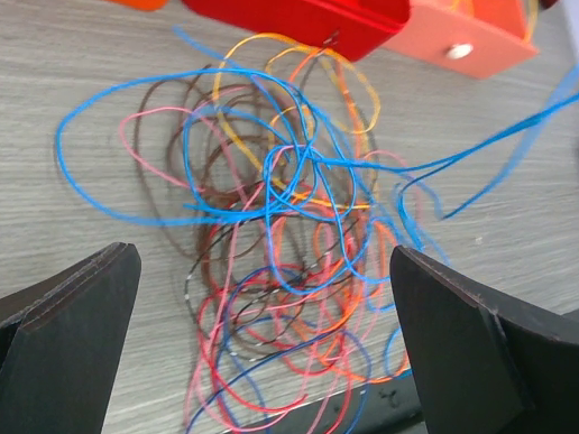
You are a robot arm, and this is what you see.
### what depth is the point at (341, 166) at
36.5 centimetres

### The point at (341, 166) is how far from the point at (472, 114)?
21.6 centimetres

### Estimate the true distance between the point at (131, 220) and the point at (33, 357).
18.7 centimetres

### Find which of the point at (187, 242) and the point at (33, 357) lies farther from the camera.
the point at (187, 242)

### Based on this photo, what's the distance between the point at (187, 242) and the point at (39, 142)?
10.4 centimetres

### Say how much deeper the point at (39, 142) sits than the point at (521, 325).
16.0 centimetres

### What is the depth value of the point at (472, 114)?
49.1 centimetres

